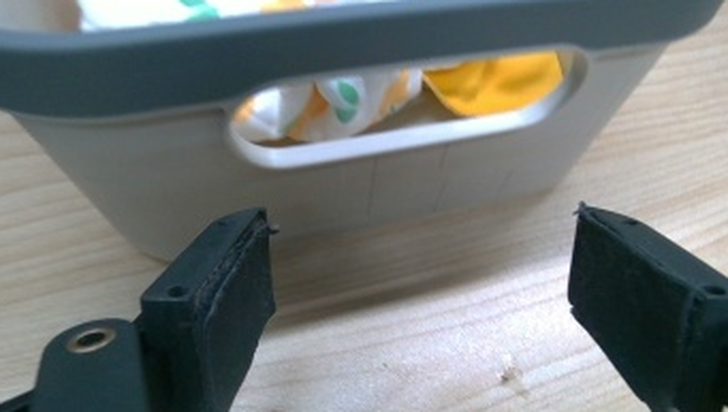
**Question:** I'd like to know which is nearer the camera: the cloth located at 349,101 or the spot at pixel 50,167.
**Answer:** It looks like the cloth located at 349,101 is nearer.

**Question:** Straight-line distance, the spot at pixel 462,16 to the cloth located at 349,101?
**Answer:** They're about 5.5 cm apart.

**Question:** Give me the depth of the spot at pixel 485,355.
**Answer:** Estimated at 14.3 cm.

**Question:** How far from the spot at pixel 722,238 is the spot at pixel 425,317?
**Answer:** Looks like 12.3 cm.

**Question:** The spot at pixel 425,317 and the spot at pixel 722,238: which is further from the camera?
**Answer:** Looks like the spot at pixel 722,238.

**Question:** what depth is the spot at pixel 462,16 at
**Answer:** I'd estimate 9.0 cm.

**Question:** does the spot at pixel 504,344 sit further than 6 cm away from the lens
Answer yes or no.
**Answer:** Yes.

